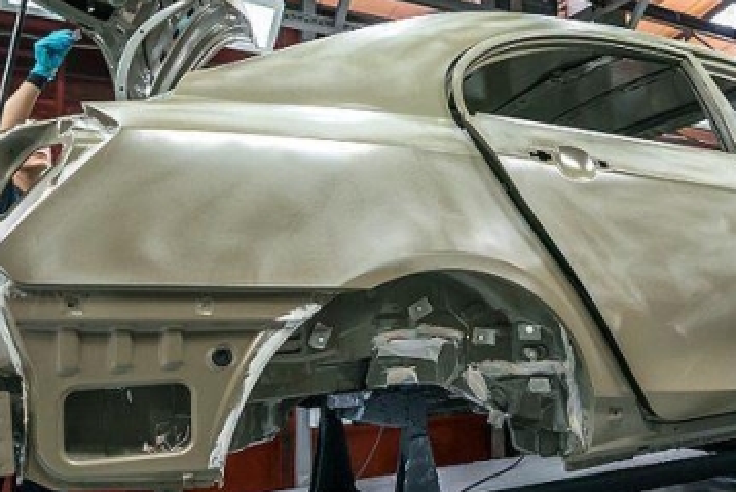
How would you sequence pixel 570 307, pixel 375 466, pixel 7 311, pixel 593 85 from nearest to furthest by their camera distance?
pixel 7 311 → pixel 570 307 → pixel 593 85 → pixel 375 466

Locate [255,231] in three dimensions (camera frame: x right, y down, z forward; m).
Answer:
(-0.21, -0.03, 1.59)

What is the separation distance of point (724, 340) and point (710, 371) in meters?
0.11

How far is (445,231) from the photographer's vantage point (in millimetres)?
1707

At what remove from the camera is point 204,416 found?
157cm

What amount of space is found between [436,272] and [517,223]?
250mm

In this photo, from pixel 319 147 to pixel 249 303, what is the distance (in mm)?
374

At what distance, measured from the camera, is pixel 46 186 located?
1552 millimetres

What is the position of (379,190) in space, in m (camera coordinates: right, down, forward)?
(0.04, -0.12, 1.69)

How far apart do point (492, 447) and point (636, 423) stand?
3953 millimetres

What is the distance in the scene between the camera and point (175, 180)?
1.58 m

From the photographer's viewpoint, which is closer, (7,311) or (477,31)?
(7,311)

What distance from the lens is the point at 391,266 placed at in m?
1.65

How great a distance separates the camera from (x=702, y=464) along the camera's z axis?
9.20 feet

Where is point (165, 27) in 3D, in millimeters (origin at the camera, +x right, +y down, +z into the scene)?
(-562, -641, 2374)

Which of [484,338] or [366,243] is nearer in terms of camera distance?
[366,243]

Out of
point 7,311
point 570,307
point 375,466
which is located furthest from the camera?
point 375,466

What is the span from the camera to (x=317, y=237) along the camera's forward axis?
162cm

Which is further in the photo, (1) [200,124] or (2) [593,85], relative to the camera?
(2) [593,85]

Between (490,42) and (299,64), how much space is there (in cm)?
54

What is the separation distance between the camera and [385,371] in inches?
72.7

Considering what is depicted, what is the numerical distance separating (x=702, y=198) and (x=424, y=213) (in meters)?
0.92

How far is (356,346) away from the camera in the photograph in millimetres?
1854
